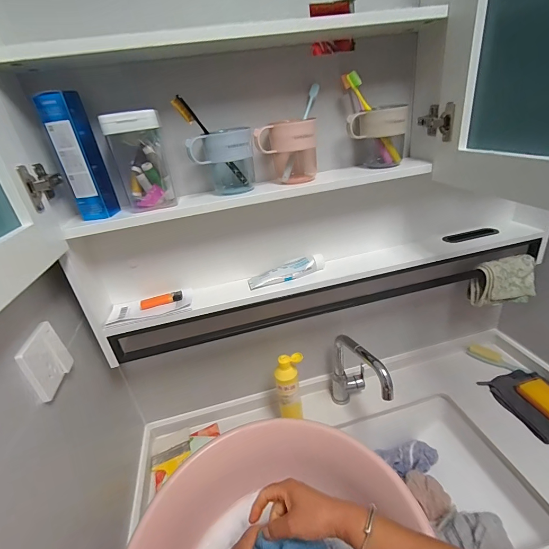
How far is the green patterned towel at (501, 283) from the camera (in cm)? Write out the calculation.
Edges: (468, 284), (535, 284)
Physical size across the line of sight ≈ 15.8 cm
Size in pixels = 535 - 468 = 67 px
Focal length ≈ 320 px
Depth = focal length × physical size / size in pixels = 320 × 15.8 / 67 = 75.5 cm
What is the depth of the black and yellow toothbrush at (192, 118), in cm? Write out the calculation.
Edges: (174, 97), (246, 186)
Physical size across the line of sight ≈ 19.3 cm
Size in pixels = √((246 - 174)² + (186 - 97)²) = 114 px
Depth = focal length × physical size / size in pixels = 320 × 19.3 / 114 = 54.2 cm
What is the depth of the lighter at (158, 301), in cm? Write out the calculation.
Edges: (139, 306), (182, 294)
Physical size across the line of sight ≈ 9.0 cm
Size in pixels = √((182 - 139)² + (306 - 294)²) = 45 px
Depth = focal length × physical size / size in pixels = 320 × 9.0 / 45 = 64.0 cm
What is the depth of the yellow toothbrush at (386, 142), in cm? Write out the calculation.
Edges: (347, 73), (394, 164)
Physical size across the line of sight ≈ 18.5 cm
Size in pixels = √((394 - 347)² + (164 - 73)²) = 102 px
Depth = focal length × physical size / size in pixels = 320 × 18.5 / 102 = 58.0 cm
